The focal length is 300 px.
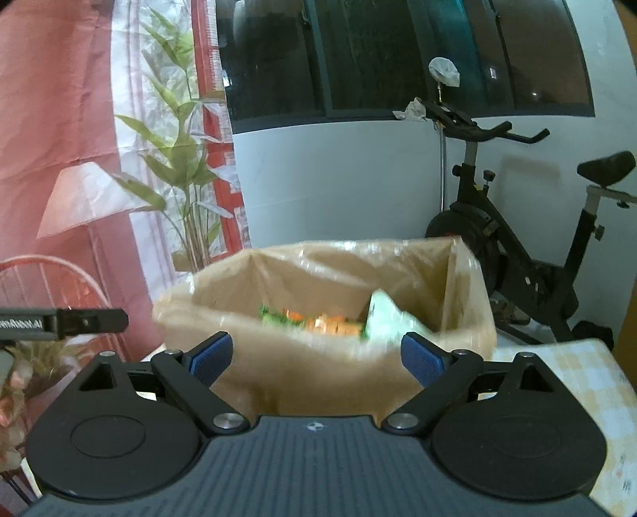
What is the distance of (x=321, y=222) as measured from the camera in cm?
128.9

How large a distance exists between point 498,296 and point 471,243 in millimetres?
302

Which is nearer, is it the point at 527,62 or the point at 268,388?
the point at 268,388

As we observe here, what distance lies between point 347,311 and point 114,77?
678 millimetres

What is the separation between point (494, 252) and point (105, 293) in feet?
4.319

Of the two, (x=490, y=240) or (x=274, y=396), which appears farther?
(x=490, y=240)

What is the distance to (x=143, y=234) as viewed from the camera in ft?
1.906

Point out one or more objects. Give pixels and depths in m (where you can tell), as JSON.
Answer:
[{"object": "exercise bike", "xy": [514, 241], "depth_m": 0.978}, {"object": "snacks", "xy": [318, 324]}, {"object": "open cardboard box", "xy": [326, 358]}, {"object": "pale green packet", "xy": [383, 318]}]

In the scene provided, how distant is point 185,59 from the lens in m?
0.603

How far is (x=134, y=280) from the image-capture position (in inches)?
22.26

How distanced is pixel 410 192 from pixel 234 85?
1010 millimetres

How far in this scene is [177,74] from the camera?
0.593m

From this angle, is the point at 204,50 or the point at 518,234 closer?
the point at 204,50

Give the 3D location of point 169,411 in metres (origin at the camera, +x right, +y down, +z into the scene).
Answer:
(-0.033, 0.033, 0.055)

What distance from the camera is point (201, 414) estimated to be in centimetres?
5.7

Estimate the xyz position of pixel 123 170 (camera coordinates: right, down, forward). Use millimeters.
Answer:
(-411, -199, 514)

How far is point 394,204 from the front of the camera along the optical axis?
142.5cm

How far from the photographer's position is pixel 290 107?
125.1cm
